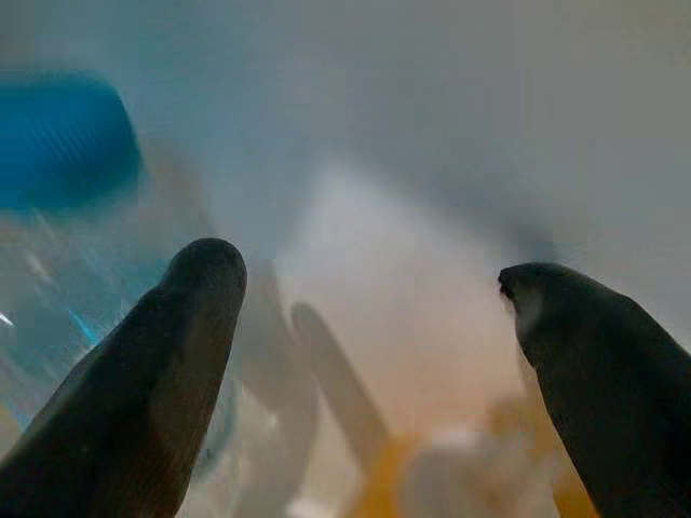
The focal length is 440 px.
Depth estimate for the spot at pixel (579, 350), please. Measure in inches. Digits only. 3.0
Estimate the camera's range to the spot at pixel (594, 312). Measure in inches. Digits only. 2.9
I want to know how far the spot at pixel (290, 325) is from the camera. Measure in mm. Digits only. 144
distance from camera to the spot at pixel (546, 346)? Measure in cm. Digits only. 8.6
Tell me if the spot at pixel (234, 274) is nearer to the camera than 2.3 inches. no
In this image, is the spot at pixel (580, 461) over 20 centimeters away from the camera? no
